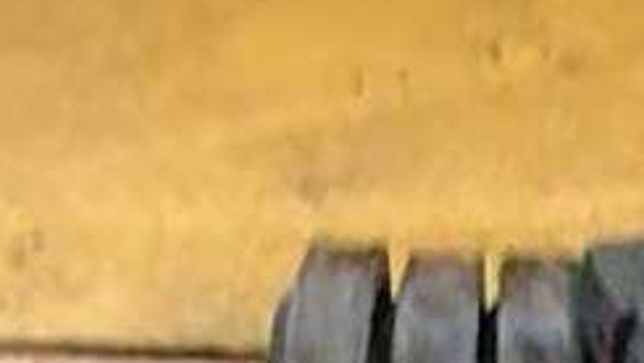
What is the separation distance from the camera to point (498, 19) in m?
1.642

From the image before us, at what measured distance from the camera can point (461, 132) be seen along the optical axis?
4.880 feet

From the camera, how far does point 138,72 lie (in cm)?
164.7

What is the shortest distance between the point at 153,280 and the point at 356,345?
370mm

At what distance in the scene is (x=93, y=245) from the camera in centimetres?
142.6

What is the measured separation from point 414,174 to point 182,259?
244 mm

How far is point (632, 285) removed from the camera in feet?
3.168

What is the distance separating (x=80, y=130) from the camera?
1.572 metres

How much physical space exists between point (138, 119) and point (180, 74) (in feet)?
0.303

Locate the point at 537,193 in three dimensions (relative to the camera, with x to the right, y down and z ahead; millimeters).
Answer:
(211, 11, 1432)

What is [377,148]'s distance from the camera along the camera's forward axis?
4.847ft

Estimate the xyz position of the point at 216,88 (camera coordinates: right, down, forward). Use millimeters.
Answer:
(-113, -100, 1602)

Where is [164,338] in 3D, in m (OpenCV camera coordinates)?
(-0.144, 0.143, 1.341)

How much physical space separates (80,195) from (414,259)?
0.470 meters

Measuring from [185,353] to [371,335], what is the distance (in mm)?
297

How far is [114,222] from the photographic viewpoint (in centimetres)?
144.5

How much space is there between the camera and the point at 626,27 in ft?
5.293
